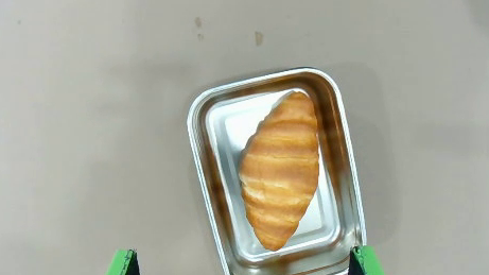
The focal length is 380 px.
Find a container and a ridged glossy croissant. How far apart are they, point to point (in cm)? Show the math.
Container: pixel (227, 113), depth ≈ 35.5 cm
Ridged glossy croissant: pixel (279, 162), depth ≈ 32.0 cm
Difference across the image ≈ 6.3 cm
Depth difference = 35.5 - 32.0 = 3.5 cm
Total distance = √(difference across the image² + depth difference²) = √(6.3² + 3.5²) = 7.2 cm
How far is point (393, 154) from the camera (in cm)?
36.1
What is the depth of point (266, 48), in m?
0.347
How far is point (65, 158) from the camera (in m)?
0.361
